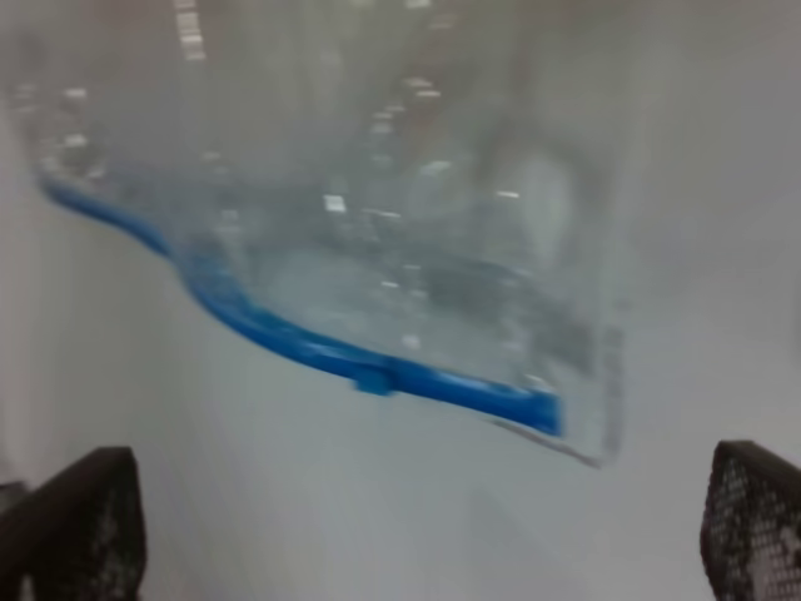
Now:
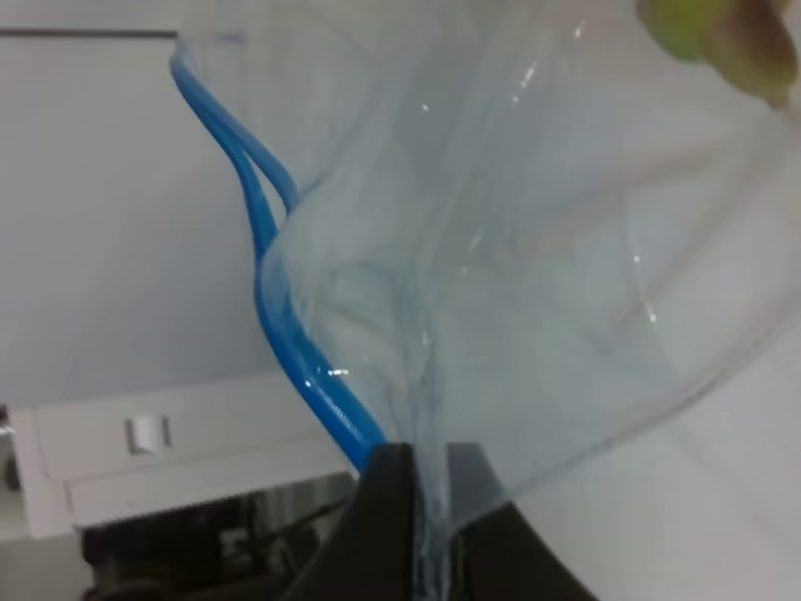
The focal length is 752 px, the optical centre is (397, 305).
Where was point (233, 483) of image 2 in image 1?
out of view
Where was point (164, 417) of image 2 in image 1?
out of view
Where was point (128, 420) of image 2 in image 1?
out of view
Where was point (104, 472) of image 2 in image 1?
out of view
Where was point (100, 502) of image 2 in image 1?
out of view
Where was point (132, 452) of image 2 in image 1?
out of view
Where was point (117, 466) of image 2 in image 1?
out of view
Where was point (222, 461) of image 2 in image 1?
out of view
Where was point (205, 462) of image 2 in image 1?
out of view
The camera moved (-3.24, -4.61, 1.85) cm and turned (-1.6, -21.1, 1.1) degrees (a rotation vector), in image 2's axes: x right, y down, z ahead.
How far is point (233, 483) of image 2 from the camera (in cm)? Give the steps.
Match in image 1: out of view, so can't triangulate
Depth ≈ 157.2 cm
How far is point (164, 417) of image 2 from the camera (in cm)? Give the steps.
Match in image 1: out of view, so can't triangulate
Depth ≈ 144.3 cm
